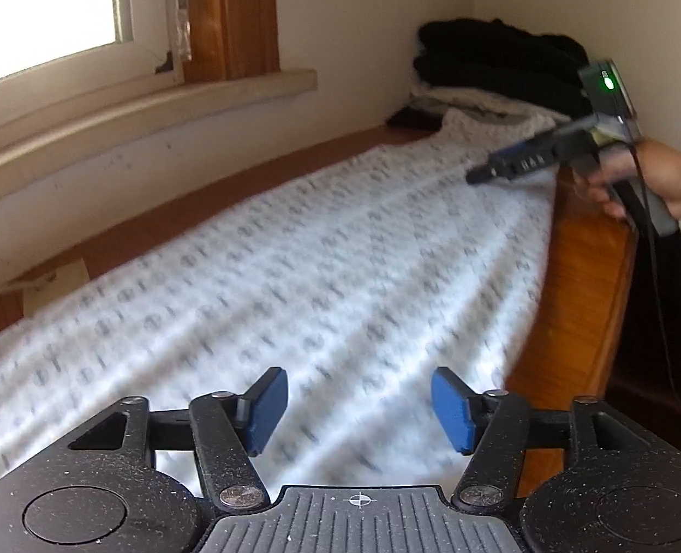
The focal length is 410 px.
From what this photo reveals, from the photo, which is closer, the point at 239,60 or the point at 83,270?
the point at 83,270

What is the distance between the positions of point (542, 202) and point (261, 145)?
33.9 cm

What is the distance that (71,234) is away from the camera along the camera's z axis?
0.34m

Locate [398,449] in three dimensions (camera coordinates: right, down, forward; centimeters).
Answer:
(2.4, 7.5, 16.5)

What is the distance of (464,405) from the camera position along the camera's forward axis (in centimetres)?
10.1

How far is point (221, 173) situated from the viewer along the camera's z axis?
0.46 m

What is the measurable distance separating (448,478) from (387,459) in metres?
0.03

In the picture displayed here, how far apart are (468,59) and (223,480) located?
2.354 ft

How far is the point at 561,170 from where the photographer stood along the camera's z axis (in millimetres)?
459

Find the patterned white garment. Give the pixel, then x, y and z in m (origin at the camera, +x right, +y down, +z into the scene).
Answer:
(297, 280), at (-0.028, 0.002, 0.269)

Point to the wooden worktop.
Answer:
(578,302)

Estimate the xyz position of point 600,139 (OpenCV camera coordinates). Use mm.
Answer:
(229, -123, 295)

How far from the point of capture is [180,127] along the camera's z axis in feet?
1.31

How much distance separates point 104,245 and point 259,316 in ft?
0.70

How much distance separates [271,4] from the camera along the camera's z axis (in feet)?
1.31

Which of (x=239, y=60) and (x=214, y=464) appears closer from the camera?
(x=214, y=464)

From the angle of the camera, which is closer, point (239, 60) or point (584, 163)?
point (584, 163)

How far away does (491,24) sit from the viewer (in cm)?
59.8

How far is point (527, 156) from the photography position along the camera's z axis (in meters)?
0.34
